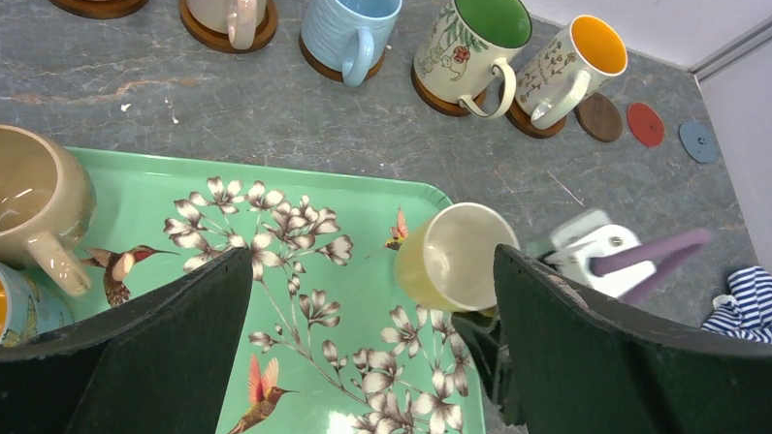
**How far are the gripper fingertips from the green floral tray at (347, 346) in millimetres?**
276 millimeters

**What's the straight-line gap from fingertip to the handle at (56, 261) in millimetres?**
253 millimeters

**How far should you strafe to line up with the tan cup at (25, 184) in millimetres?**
286 millimeters left

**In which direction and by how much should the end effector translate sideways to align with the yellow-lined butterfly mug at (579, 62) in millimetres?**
240 millimeters right

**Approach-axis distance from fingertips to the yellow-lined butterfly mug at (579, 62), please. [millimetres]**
353 millimeters

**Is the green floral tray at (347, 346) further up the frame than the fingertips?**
no

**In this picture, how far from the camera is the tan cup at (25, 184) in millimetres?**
343 millimeters

